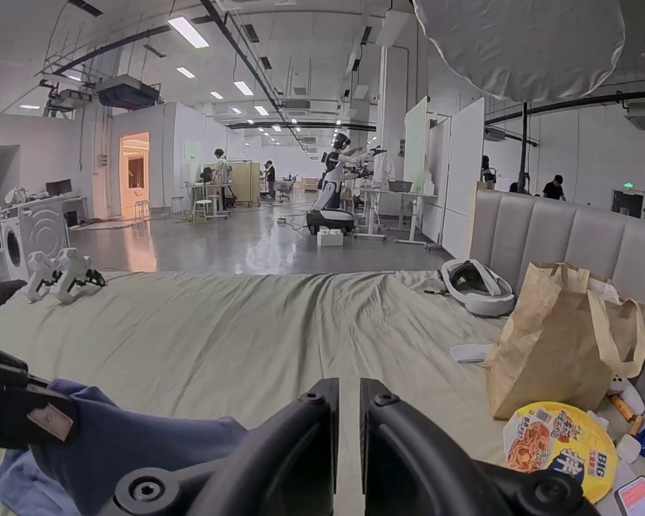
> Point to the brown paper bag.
x=550, y=349
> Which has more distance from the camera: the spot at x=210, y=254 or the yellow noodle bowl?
the spot at x=210, y=254
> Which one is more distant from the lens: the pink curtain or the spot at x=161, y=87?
not visible
